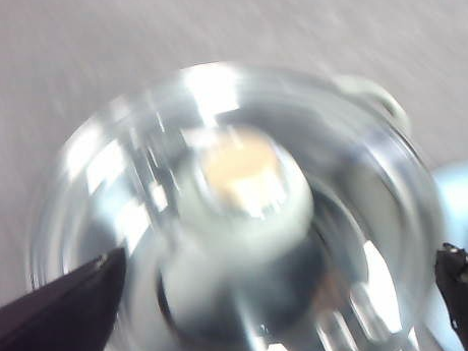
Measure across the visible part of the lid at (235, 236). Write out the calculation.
Physical size ≈ 24.0 cm
Opposite edges: (32, 238), (439, 235)
Apparent size = √((439 - 32)² + (238 - 235)²) = 407 px
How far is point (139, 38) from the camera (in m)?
0.544
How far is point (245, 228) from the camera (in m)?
0.238
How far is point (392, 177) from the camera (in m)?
0.308
